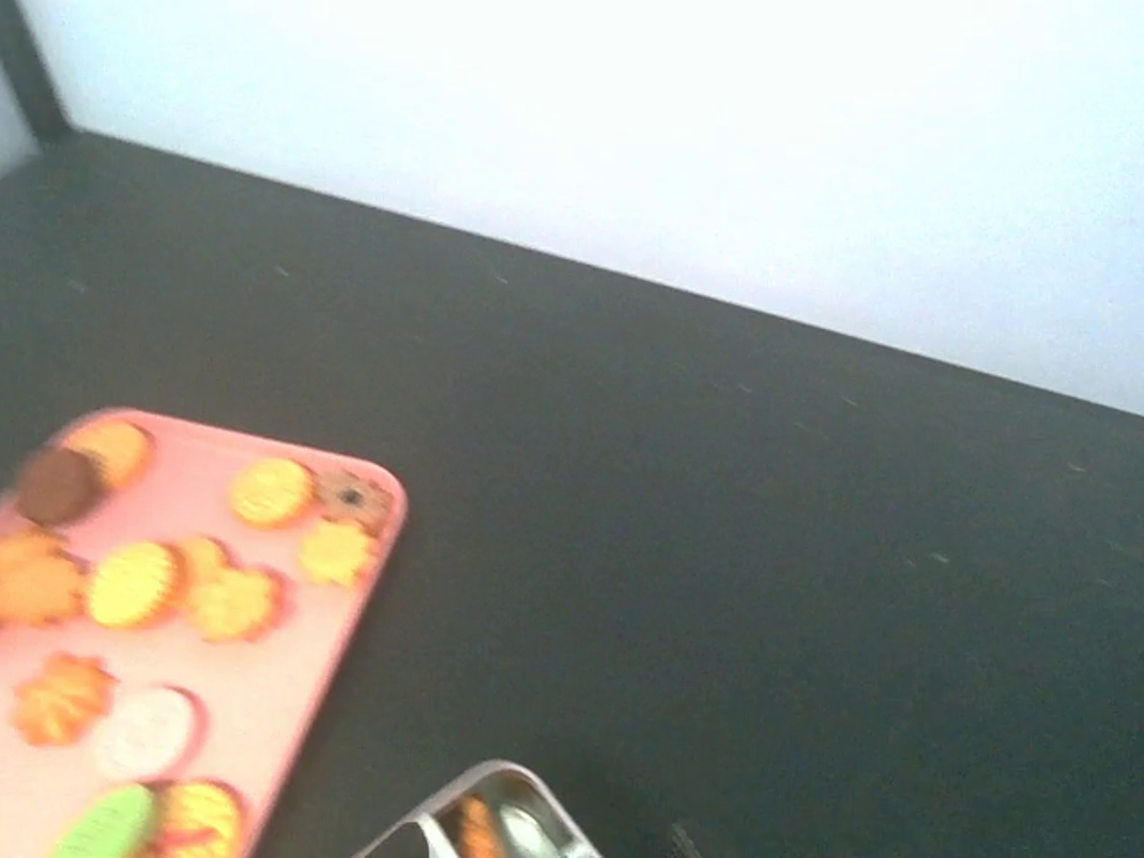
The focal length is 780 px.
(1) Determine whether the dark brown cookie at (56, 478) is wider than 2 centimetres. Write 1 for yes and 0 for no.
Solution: 1
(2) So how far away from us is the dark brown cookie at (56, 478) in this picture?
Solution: Around 42.9 centimetres
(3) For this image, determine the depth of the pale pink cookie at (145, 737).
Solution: Around 35.1 centimetres
